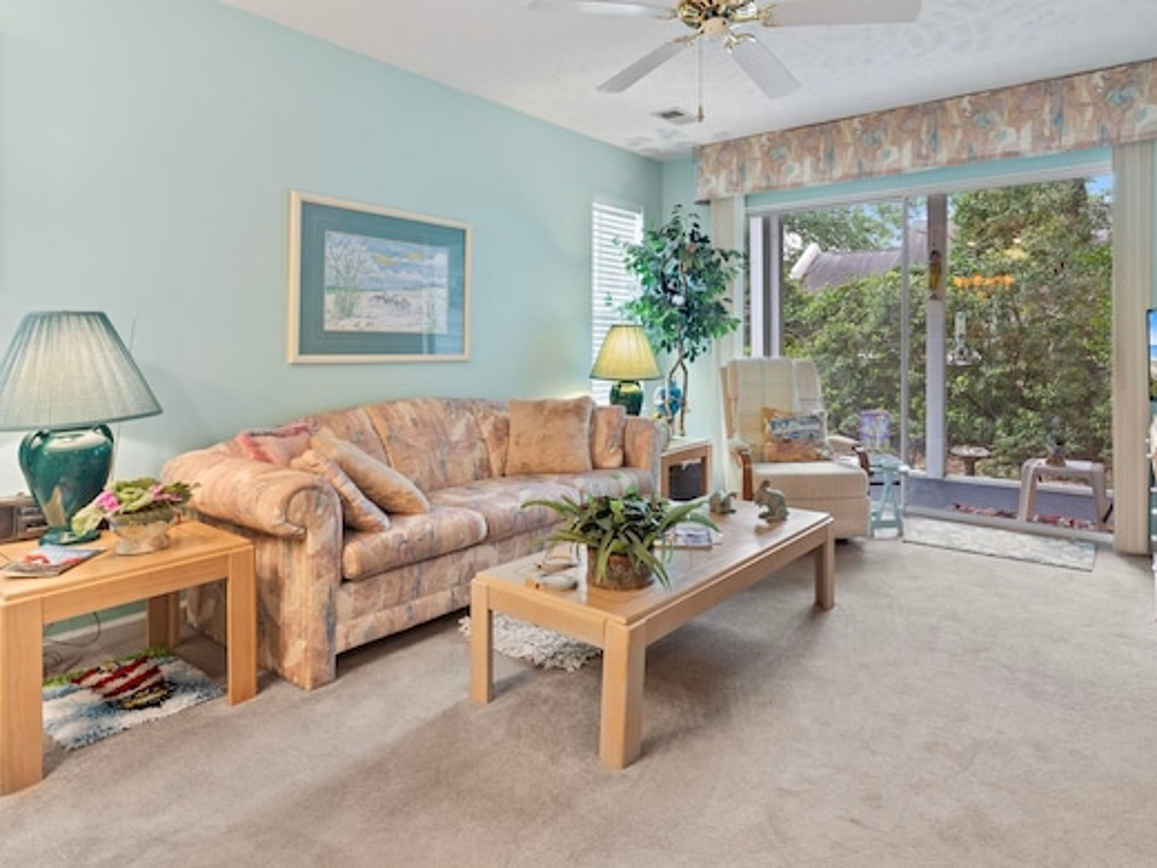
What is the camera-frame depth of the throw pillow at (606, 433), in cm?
417.6
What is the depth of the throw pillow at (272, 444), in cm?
281.1
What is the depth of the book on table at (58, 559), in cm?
208.1
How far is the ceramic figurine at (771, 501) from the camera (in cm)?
303.7
